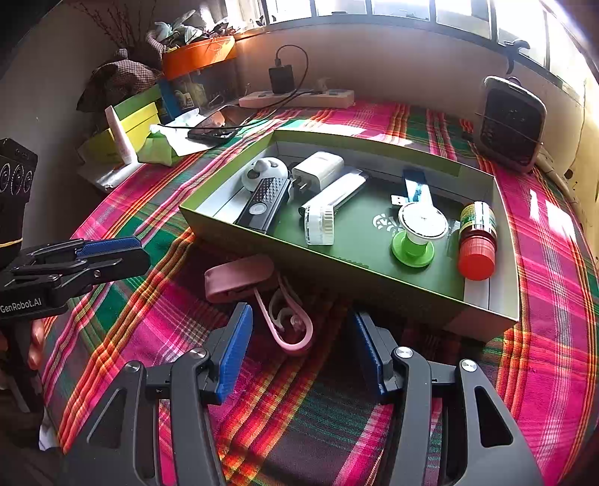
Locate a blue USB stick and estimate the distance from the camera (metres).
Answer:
(413, 188), 0.173 metres

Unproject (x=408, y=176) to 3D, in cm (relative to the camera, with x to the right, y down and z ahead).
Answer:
(10.0, -6.7, 18.4)

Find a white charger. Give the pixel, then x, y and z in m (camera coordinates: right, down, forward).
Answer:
(318, 169), at (0.018, -0.072, 0.196)

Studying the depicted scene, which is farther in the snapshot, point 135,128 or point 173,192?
point 135,128

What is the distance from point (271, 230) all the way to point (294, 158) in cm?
12.9

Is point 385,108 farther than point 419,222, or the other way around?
point 385,108

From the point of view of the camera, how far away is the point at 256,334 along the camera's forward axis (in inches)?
5.20

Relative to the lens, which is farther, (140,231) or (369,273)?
(140,231)

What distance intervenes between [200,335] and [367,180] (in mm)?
190

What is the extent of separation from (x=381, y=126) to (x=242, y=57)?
0.512m

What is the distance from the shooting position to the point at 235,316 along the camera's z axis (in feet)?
0.341

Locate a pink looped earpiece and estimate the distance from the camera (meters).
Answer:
(261, 295), 0.137 meters

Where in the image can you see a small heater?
(511, 120)

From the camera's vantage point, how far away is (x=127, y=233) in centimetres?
21.7

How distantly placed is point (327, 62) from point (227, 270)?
0.554 metres

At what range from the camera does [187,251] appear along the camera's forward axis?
18.2cm

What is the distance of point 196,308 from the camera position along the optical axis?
0.147 meters

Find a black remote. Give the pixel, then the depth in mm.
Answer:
[263,203], 168 mm

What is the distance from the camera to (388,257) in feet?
0.502

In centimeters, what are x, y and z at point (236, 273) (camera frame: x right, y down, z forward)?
(-3.7, 1.4, 13.5)

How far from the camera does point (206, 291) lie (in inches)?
5.26

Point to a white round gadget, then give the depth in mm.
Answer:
(263, 171), 207 mm

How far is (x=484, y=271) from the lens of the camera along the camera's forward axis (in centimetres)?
11.5
